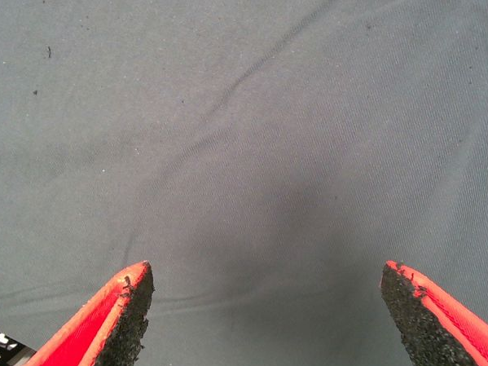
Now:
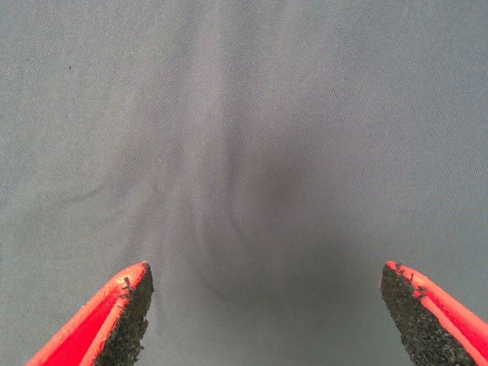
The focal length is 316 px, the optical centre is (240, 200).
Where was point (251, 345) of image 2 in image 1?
out of view
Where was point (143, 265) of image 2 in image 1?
on the gripper
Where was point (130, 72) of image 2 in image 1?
[379, 205]
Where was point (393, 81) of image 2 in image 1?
out of view
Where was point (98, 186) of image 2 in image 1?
[326, 287]
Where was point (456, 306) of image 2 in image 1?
on the gripper
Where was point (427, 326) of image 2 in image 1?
on the gripper
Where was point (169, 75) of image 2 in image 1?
[408, 210]
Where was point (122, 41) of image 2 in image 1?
[379, 182]
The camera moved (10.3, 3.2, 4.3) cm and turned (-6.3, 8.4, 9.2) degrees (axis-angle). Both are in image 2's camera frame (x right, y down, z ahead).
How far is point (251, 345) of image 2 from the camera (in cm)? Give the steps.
Same point in image 1: out of view, so can't triangulate
Depth by eye: about 20.7 cm
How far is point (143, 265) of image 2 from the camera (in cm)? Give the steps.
Same point in image 1: it moves with the camera, so can't triangulate
Depth by eye: about 8.9 cm
